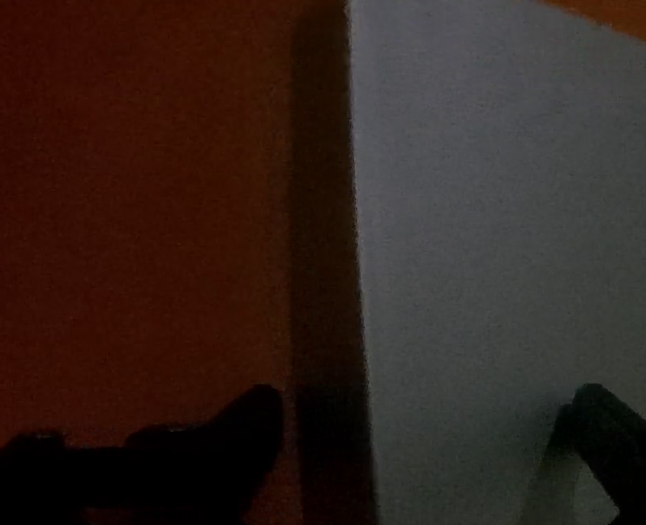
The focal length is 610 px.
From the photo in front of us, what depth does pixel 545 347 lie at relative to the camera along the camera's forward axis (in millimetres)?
156

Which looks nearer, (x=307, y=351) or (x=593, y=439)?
(x=593, y=439)

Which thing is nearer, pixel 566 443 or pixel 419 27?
pixel 566 443

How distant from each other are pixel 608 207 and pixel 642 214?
1.5cm

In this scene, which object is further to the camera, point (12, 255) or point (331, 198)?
point (331, 198)

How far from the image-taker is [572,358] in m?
0.158

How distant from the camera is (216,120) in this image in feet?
0.602

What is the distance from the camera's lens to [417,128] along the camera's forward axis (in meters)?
0.166

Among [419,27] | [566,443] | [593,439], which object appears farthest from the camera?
[419,27]

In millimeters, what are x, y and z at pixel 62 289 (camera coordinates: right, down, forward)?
(-71, 7, 156)

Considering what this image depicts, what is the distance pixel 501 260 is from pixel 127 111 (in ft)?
0.387

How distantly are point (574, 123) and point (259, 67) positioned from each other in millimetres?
105

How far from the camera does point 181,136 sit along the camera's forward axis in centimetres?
17.9

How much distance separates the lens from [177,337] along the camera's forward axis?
0.530 ft

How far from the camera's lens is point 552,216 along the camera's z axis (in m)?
0.171

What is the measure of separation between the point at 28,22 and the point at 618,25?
26.3 cm

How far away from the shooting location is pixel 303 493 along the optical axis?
158 mm

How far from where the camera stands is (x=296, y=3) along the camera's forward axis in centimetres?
20.6

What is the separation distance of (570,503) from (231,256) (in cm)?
11.5

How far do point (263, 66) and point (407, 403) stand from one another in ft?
0.385

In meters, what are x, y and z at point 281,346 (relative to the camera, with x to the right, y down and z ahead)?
(-0.012, 0.023, 0.170)

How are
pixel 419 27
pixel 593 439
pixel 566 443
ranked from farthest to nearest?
pixel 419 27, pixel 566 443, pixel 593 439

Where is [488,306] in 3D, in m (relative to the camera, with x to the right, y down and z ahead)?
(0.043, 0.012, 0.155)
